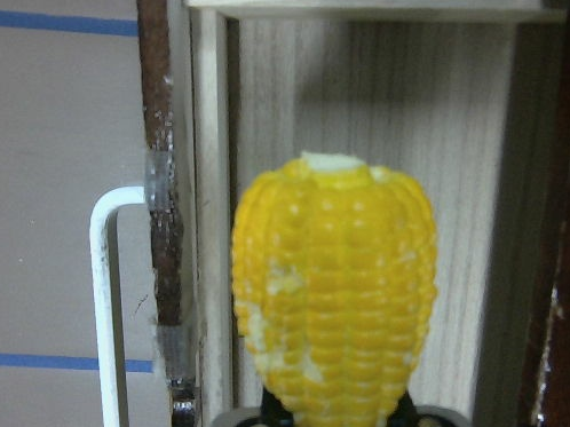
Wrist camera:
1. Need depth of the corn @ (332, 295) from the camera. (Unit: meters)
0.113
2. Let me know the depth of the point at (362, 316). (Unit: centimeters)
11.5
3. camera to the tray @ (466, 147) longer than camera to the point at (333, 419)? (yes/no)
yes
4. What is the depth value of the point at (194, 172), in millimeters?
199
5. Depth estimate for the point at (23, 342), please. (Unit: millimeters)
389
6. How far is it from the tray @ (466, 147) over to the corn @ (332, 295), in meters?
0.155
